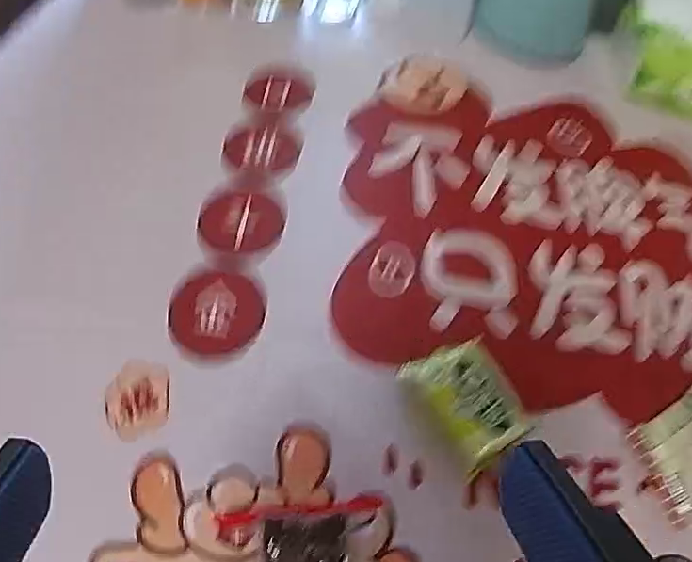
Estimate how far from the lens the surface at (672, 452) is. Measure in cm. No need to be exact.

The surface at (672, 452) sits about 28 cm away.

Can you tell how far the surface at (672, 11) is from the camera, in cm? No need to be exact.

Looks like 45 cm.

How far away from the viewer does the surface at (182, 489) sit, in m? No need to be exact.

Around 0.26 m.

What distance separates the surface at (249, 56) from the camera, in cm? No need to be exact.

About 46 cm.

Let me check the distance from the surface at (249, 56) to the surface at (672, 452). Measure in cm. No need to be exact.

Around 43 cm.

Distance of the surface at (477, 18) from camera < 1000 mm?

Yes

